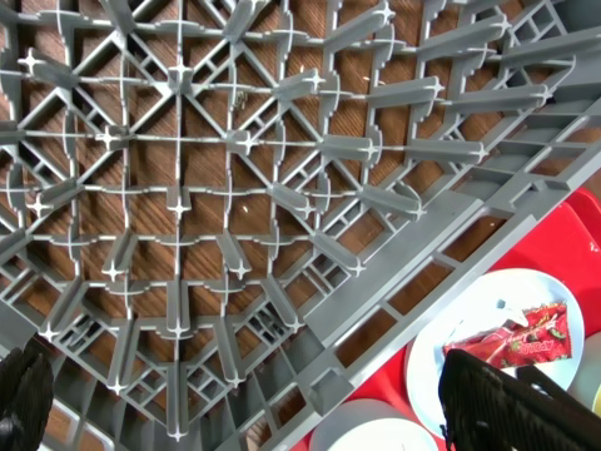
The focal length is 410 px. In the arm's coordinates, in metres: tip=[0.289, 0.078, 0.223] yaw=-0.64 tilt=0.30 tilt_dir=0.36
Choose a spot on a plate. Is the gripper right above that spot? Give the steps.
Plate: at (471, 312)
Spot straight below the gripper: (197, 208)
Gap right in the image ≈ 0.247 m
Gap up in the image ≈ -0.100 m
Image right, in the arm's axes = (cos(yaw), sin(yaw)) = (cos(-0.64), sin(-0.64)) = (0.802, -0.597)
Image up, in the arm's axes = (-sin(yaw), cos(yaw)) = (0.597, 0.802)
Move = gap right · image right + gap up · image up = 0.247 · (0.802, -0.597) + (-0.100) · (0.597, 0.802) = (0.138, -0.228) m
New position = tip + move = (0.289, 0.078) + (0.138, -0.228) = (0.427, -0.150) m
Distance to move = √(0.138² + (-0.228)²) = 0.267 m
Lined up (within 0.02 m)? 0.267 ≥ 0.02, so no
